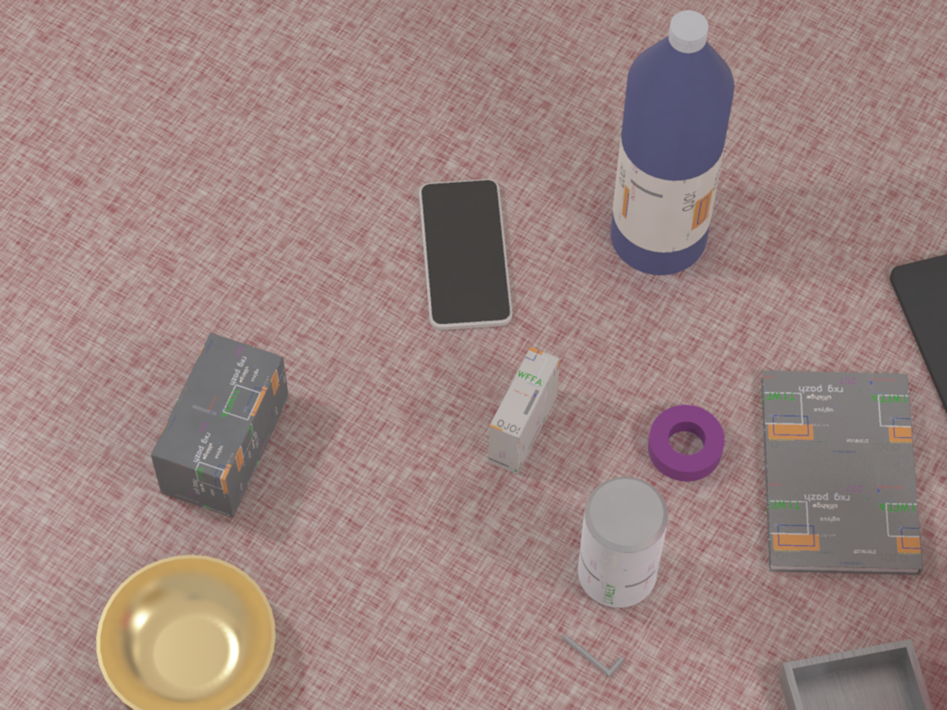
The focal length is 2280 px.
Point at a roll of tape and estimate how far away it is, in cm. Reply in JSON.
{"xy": [694, 425], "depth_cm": 195.3}
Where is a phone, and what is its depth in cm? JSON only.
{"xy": [465, 255], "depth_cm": 204.2}
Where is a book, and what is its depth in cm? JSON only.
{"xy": [840, 473], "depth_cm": 193.4}
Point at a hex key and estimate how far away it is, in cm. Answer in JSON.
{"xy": [593, 659], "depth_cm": 186.1}
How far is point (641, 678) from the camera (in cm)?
185.9
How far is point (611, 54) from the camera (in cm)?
215.9
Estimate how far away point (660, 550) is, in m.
1.826
